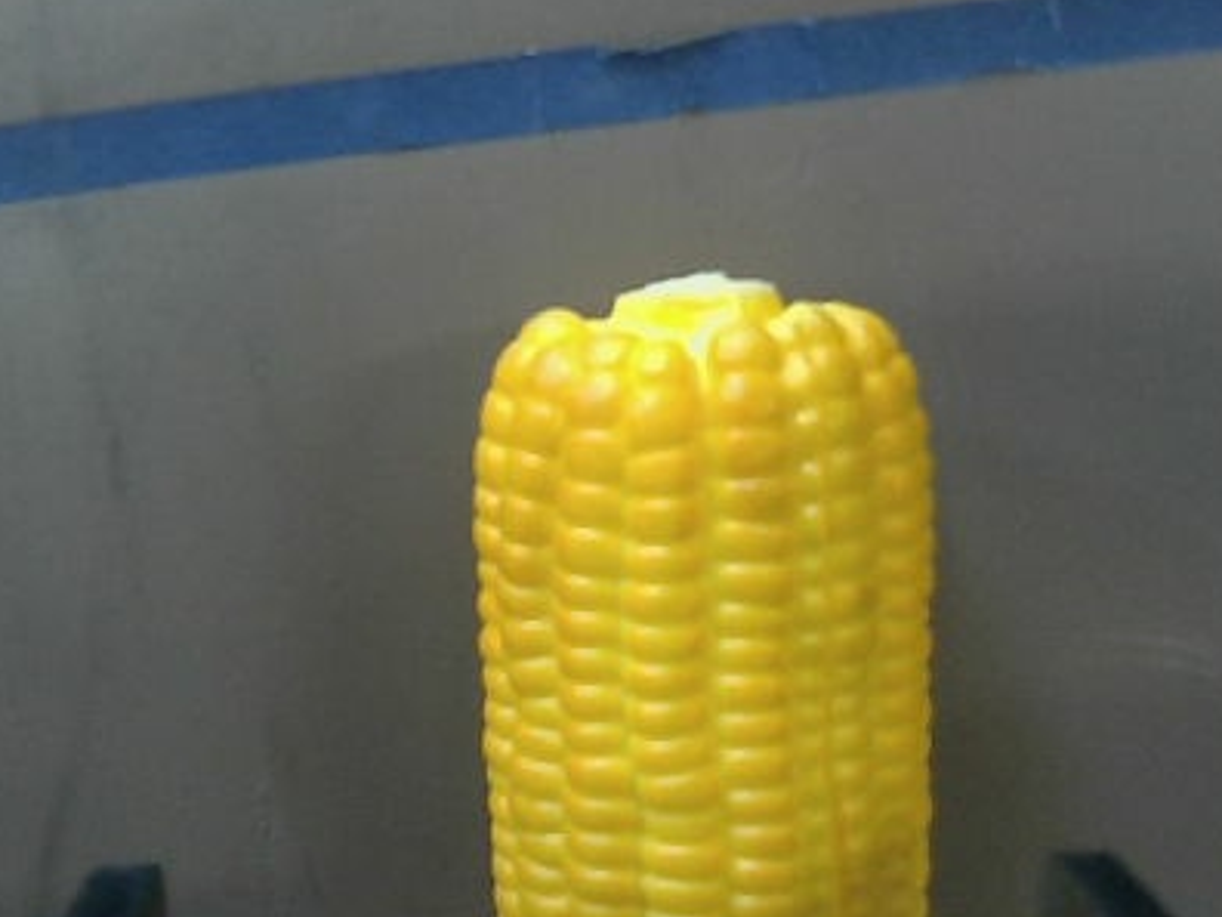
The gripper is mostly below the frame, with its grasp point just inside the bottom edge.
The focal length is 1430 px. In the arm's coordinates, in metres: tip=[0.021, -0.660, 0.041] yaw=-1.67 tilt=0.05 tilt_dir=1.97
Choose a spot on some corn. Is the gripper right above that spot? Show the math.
Corn: at (702, 498)
Where the gripper would land: (590, 894)
Offset right in the picture ≈ 0.011 m
Offset up in the picture ≈ 0.047 m
Picture right, in the arm's axes = (cos(yaw), sin(yaw)) = (cos(-1.67), sin(-1.67)) = (-0.099, -0.995)
Picture up, in the arm's axes = (-sin(yaw), cos(yaw)) = (0.995, -0.099)
Move = offset right × picture right + offset up × picture up = 0.011 × (-0.099, -0.995) + 0.047 × (0.995, -0.099) = (0.046, -0.016) m
Goal = tip + move = (0.021, -0.660) + (0.046, -0.016) = (0.067, -0.676) m
Distance to move = √(0.046² + (-0.016)²) = 0.049 m
Lined up (within 0.02 m)? 0.049 ≥ 0.02, so no
